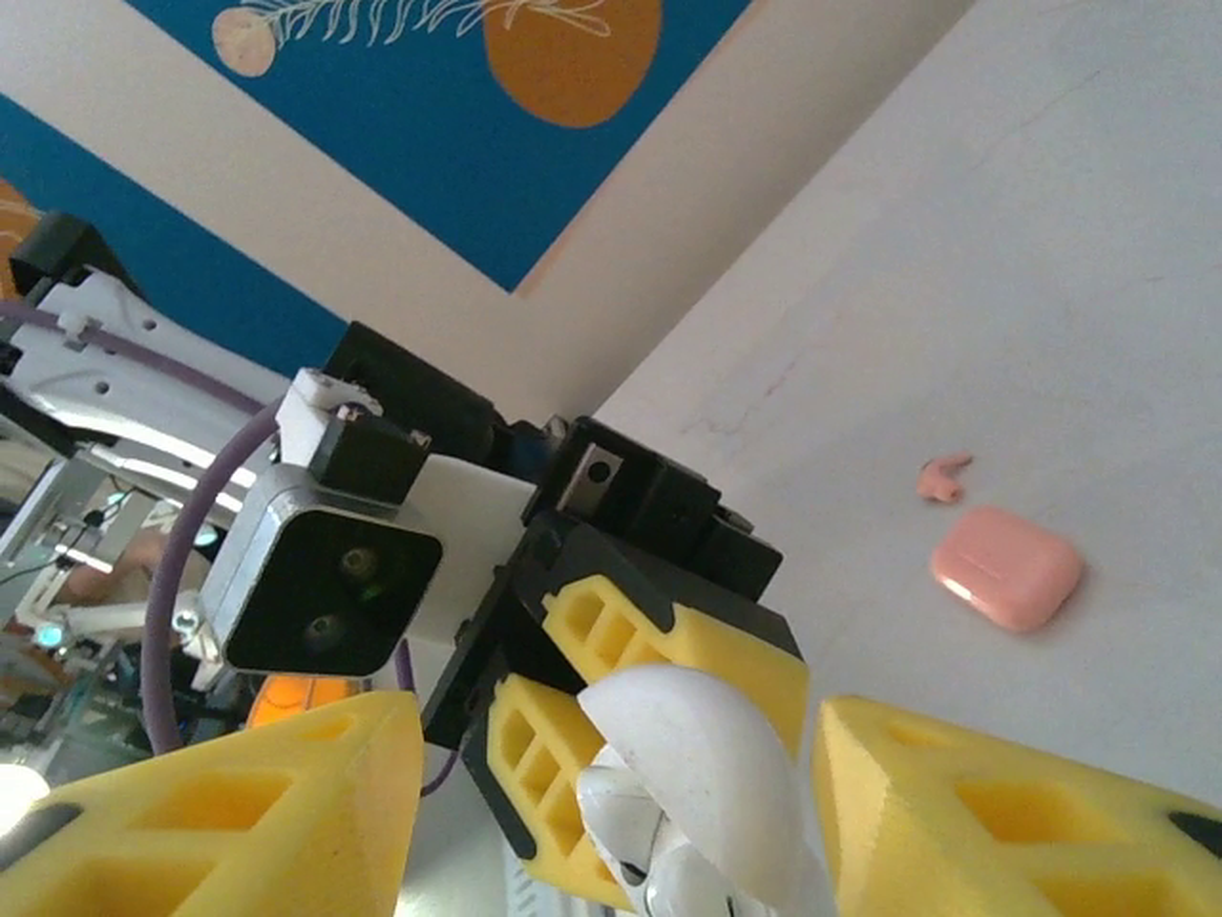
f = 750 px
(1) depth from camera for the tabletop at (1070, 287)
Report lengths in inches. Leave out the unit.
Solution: 15.6
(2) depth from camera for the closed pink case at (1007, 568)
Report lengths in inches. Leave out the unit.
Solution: 12.6
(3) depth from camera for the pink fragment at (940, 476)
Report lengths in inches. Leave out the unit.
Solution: 15.1
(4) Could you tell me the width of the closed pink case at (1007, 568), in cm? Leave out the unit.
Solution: 5.7
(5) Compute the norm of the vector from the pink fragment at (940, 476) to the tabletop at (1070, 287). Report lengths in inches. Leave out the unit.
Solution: 5.0
